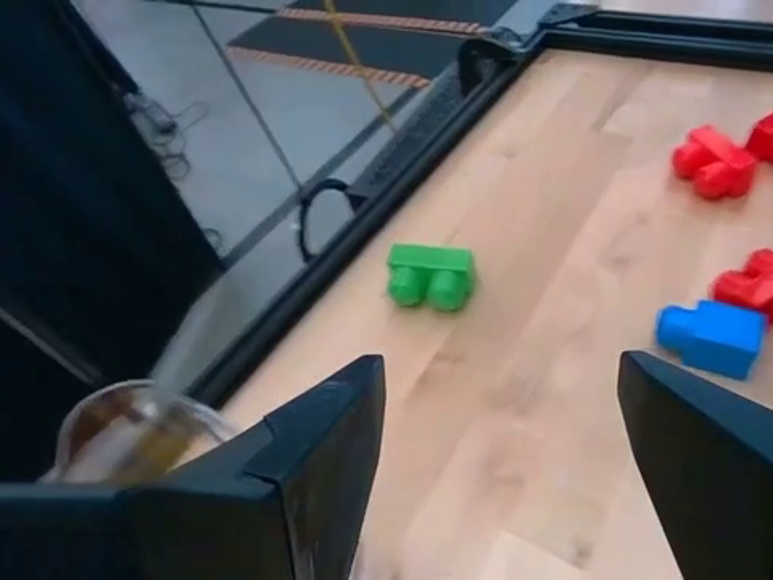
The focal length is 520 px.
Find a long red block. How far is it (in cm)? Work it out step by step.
Location: (712, 161)
Edge pixels: (683, 144), (748, 192)
Apparent span = √((748 - 683)² + (192 - 144)²) = 81 px
Real span ≈ 6.6 cm
Depth = focal length × real span / apparent span = 520 × 6.6 / 81 = 42.4 cm
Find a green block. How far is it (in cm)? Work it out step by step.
Location: (429, 271)
Edge pixels: (390, 274), (474, 281)
Apparent span = √((474 - 390)² + (281 - 274)²) = 84 px
Real span ≈ 6.3 cm
Depth = focal length × real span / apparent span = 520 × 6.3 / 84 = 39.0 cm
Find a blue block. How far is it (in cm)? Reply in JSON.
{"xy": [712, 332], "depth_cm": 31.3}
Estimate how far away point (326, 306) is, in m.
0.415
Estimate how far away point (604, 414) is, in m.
0.323
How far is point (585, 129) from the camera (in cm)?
52.4
